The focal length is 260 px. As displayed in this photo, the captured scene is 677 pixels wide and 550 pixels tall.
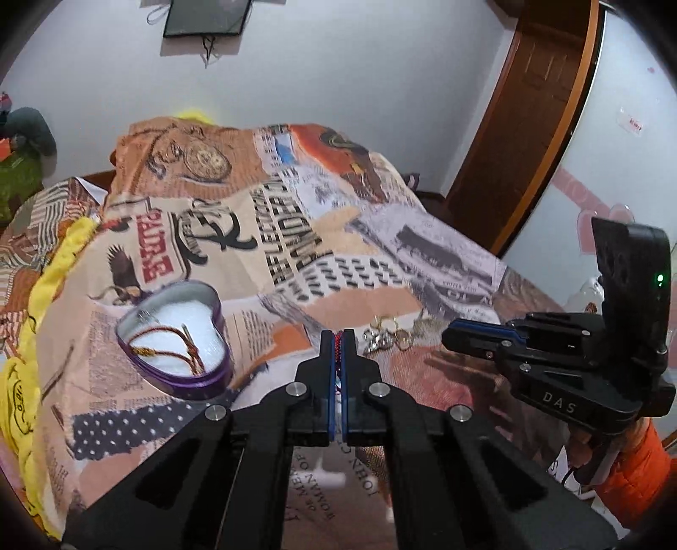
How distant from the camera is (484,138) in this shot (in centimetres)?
167.5

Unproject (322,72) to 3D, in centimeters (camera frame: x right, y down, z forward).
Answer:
(-9.3, -111.7, 112.9)

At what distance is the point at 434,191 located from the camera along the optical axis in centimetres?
221.2

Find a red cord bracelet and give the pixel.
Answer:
(337, 343)

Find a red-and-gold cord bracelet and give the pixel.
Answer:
(169, 345)

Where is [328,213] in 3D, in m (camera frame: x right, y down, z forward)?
(-0.015, -0.083, 0.361)

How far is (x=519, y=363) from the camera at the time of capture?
11.3 centimetres

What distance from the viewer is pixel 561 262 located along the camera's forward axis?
866 millimetres

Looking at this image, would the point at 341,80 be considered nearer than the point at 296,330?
No

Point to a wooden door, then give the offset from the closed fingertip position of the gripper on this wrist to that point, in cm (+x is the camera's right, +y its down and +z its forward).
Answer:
(529, 106), offset (138.7, -125.0, 108.0)

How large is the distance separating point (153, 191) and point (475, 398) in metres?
0.584

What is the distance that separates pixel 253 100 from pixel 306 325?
4.581ft

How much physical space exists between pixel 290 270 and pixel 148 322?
158 millimetres

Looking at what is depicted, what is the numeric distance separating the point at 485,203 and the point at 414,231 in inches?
71.13

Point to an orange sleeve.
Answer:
[635,474]

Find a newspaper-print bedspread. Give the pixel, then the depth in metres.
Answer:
[296,254], 0.300 metres

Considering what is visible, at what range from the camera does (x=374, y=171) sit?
69.8 cm

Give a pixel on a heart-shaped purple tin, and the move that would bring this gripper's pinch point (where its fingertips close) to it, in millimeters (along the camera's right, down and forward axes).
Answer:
(214, 307), offset (-106, -6, 72)

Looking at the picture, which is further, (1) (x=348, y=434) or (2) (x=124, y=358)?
(2) (x=124, y=358)

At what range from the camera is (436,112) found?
157.7cm

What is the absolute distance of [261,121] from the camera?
48.30 inches

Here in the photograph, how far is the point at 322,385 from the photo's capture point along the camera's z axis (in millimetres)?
85
